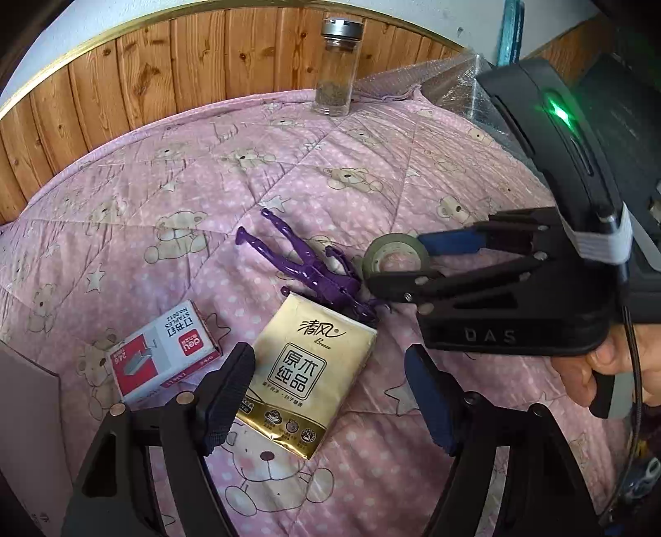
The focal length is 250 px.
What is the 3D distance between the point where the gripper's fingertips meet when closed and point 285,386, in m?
0.033

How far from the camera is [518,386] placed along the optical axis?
0.452ft

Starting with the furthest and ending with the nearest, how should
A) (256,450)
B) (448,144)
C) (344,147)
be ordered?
(448,144)
(344,147)
(256,450)

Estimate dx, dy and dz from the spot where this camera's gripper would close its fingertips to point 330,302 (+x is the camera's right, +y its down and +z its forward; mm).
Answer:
(0, -21, 21)

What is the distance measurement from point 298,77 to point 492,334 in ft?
1.716

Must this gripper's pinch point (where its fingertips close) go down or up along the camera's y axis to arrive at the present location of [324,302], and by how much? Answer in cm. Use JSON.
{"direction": "up", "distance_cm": 2.1}

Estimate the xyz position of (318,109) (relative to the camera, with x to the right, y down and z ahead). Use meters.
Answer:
(-0.021, -0.302, 0.378)

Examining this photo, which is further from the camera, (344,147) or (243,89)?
(243,89)

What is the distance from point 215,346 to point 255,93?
457 millimetres

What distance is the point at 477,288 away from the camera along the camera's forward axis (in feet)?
0.327

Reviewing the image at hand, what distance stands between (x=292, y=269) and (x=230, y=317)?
1.99 inches

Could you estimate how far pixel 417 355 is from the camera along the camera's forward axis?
4.03 inches

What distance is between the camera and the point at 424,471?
106 millimetres

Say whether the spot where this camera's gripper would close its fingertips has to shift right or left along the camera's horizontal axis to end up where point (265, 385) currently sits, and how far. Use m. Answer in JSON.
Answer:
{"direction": "left", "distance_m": 0.030}

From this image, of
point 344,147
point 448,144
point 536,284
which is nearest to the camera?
point 536,284

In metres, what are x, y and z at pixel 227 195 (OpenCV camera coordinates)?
(-0.097, -0.079, 0.214)

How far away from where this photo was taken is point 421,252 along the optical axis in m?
0.182

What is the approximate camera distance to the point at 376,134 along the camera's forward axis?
0.338 m

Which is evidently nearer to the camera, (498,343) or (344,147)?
(498,343)

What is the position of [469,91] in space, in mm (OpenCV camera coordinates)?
(417, -569, 519)

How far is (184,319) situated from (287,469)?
101mm

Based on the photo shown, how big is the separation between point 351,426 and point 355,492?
0.129 ft

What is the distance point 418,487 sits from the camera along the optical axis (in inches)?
3.93

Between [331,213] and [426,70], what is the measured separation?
0.597 metres

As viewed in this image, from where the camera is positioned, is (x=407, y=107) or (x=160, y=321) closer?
(x=160, y=321)

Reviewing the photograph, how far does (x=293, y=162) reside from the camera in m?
0.257

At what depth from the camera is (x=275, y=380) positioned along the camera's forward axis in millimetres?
112
